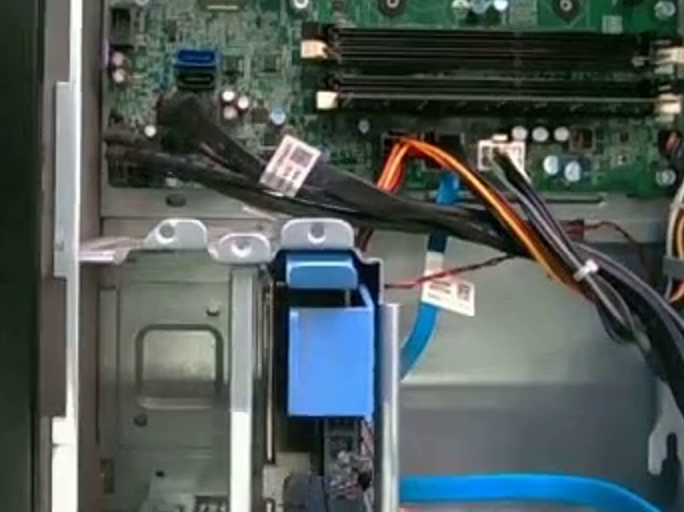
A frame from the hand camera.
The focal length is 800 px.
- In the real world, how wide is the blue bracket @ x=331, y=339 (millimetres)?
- 22mm or so.
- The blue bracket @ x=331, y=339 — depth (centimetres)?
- Close to 19.2cm.
